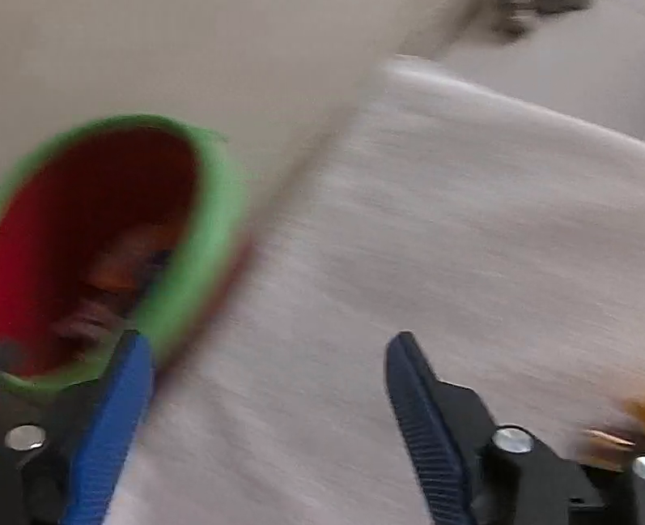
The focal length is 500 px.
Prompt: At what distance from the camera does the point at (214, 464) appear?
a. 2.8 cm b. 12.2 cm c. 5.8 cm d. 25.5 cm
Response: d

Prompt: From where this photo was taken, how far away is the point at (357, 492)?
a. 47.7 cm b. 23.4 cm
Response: b

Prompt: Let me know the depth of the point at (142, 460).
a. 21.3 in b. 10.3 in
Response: b

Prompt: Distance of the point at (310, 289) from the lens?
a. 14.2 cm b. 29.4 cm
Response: b

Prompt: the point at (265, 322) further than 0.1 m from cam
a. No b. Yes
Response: b

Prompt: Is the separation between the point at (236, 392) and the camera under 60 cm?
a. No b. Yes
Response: b

